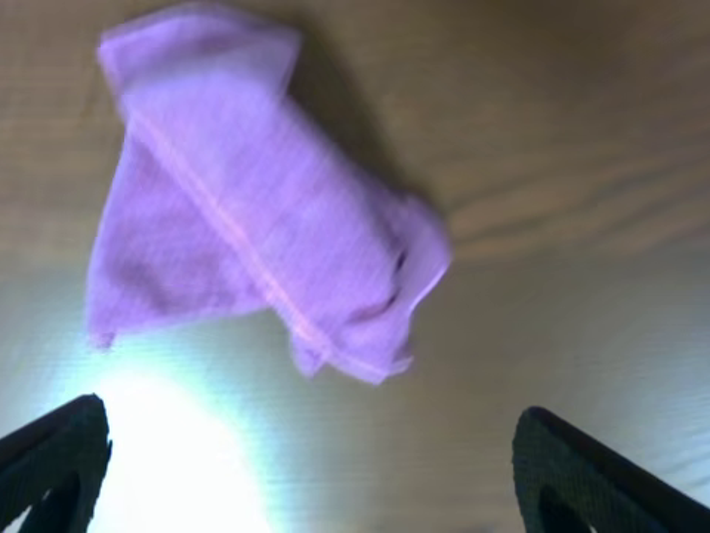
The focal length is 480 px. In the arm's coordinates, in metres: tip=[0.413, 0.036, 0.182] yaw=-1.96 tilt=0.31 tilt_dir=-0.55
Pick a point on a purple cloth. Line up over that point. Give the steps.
Purple cloth: pixel (249, 227)
Spot straight below the gripper: (294, 288)
Error right in the picture ≈ -0.025 m
Error up in the picture ≈ 0.034 m
Picture right, in the arm's axes = (cos(yaw), sin(yaw)) = (cos(-1.96), sin(-1.96)) = (-0.379, -0.925)
Picture up, in the arm's axes = (-sin(yaw), cos(yaw)) = (0.925, -0.379)
Move = error right × picture right + error up × picture up = -0.025 × (-0.379, -0.925) + 0.034 × (0.925, -0.379) = (0.041, 0.010) m
Target = tip + move = (0.413, 0.036) + (0.041, 0.010) = (0.454, 0.046) m
Length of the move = √(0.041² + 0.010²) = 0.042 m
Lined up already (within 0.02 m)? 0.042 ≥ 0.02, so no
